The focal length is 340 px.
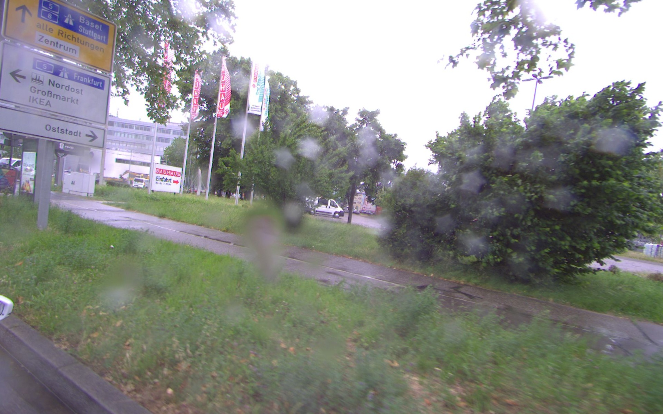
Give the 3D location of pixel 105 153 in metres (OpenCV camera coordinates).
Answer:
(-5.46, -1.45, 8.19)

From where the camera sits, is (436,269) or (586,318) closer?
(586,318)

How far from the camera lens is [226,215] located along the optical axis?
57.3 ft

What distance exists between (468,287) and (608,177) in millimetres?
3562

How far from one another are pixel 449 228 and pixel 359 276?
12.9 ft

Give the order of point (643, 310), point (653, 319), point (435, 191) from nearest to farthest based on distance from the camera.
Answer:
point (653, 319) < point (643, 310) < point (435, 191)

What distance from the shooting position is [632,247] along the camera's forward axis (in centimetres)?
843

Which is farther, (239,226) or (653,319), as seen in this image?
(239,226)

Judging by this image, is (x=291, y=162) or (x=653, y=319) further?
(x=291, y=162)

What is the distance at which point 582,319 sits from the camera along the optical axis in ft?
21.1

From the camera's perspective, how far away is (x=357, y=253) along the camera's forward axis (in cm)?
1057

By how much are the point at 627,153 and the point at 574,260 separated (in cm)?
266

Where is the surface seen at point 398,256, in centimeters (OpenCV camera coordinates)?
(206, 123, 1075)

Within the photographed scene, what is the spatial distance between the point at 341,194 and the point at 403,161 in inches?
290

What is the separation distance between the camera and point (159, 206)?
59.9ft

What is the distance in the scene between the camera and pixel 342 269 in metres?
8.38

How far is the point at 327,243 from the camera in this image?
39.4 ft

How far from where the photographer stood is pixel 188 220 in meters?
14.4

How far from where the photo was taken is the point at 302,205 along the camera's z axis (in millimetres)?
14280

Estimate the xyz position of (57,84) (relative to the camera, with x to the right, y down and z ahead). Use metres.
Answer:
(-5.98, -2.76, 7.40)

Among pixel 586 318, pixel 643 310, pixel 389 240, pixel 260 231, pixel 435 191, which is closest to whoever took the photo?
pixel 586 318

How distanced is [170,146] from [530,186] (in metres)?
9.03

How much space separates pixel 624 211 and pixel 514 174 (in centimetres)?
255
